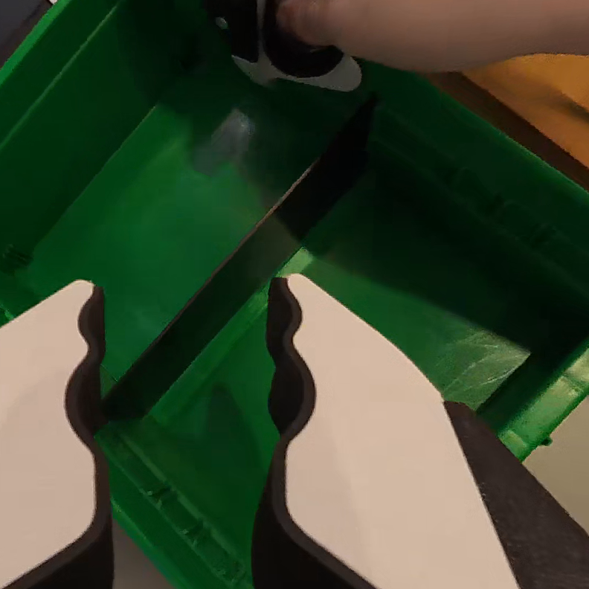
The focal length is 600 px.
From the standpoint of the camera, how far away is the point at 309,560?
0.068 meters

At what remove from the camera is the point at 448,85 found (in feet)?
1.205

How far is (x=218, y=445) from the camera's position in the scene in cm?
32.8

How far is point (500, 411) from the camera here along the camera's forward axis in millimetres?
299

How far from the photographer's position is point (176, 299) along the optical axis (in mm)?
348

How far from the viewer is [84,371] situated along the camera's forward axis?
9.3 centimetres

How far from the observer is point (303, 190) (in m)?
0.302

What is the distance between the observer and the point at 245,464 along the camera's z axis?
12.80 inches

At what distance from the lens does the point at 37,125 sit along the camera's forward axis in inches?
12.47
